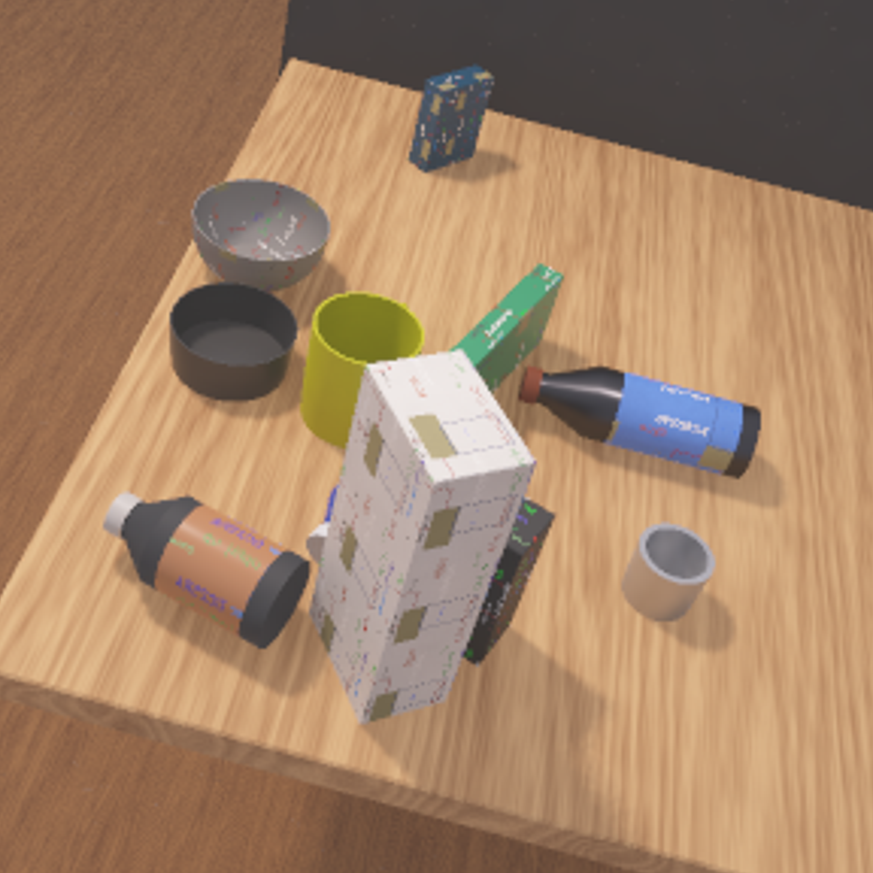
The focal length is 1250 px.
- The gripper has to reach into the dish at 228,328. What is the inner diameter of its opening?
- about 0.10 m
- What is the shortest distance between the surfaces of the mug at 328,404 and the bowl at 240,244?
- about 0.09 m
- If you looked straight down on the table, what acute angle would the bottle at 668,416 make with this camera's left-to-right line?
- about 9 deg
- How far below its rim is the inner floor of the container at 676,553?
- about 0.04 m
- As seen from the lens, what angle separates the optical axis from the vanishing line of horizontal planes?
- about 43 deg
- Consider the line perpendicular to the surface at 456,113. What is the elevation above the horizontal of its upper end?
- about 1 deg
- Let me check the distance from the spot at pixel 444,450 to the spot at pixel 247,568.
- about 0.19 m
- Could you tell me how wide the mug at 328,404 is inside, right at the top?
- about 0.08 m
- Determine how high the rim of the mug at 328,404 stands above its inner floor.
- about 0.08 m
